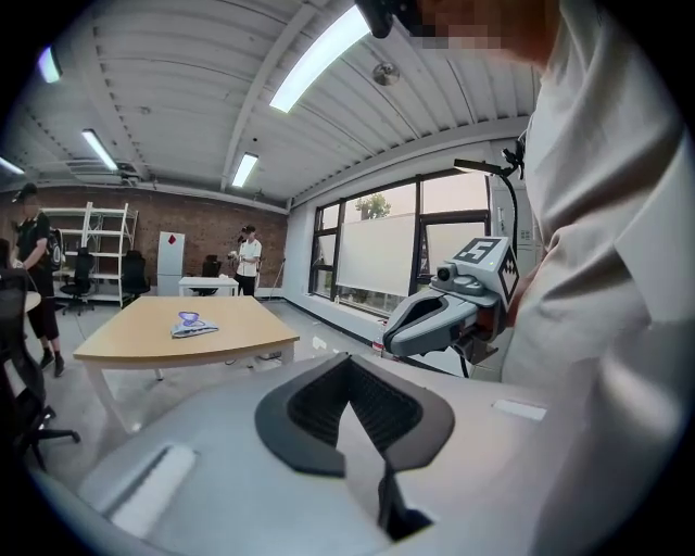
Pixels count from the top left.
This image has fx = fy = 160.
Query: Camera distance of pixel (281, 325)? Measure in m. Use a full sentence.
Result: In camera coordinates, pixel (281, 325) has a depth of 0.967 metres.
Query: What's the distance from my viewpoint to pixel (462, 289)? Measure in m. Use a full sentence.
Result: Pixel (462, 289) is at a depth of 0.171 metres.
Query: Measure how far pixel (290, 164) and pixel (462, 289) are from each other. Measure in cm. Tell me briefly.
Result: Straight-line distance, pixel (290, 164) to pixel (462, 289): 357.9 centimetres.
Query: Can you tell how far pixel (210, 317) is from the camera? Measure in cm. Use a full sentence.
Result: Pixel (210, 317) appears at a camera distance of 85.6 centimetres.
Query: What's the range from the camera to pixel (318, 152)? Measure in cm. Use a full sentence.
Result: The range from the camera to pixel (318, 152) is 237.4 centimetres.
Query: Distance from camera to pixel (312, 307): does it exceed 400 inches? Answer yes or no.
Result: No.
